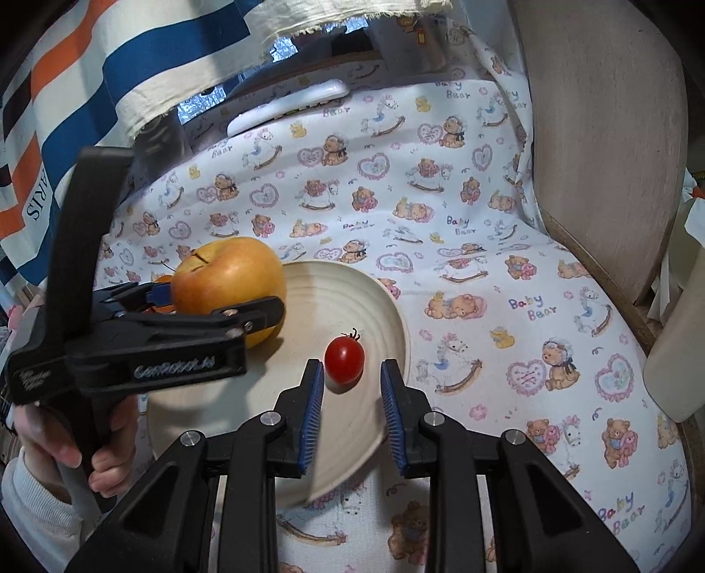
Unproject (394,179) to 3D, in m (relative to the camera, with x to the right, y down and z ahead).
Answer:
(0.049, -0.136, 0.291)

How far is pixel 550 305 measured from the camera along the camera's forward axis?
0.170 metres

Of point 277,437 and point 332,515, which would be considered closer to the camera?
point 277,437

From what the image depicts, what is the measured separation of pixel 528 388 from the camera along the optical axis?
0.133m

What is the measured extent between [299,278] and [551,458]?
22.4 centimetres

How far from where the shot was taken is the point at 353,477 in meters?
0.119

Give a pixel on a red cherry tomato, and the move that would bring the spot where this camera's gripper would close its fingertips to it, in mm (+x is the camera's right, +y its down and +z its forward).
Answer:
(345, 359), offset (-5, -3, 12)

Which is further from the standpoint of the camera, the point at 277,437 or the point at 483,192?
the point at 483,192

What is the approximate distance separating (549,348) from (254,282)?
0.198 metres

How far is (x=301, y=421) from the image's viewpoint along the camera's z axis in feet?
0.253

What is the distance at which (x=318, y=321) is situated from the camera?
0.640 ft

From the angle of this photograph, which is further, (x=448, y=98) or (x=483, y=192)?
(x=483, y=192)

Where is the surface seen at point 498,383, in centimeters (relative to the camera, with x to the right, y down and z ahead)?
(9.0, 5.3, 14.4)

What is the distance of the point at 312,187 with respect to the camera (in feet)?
0.962

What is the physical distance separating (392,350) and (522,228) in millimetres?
244

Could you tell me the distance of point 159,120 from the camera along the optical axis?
0.751 feet

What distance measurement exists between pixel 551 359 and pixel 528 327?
0.031m

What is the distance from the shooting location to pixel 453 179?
273 millimetres
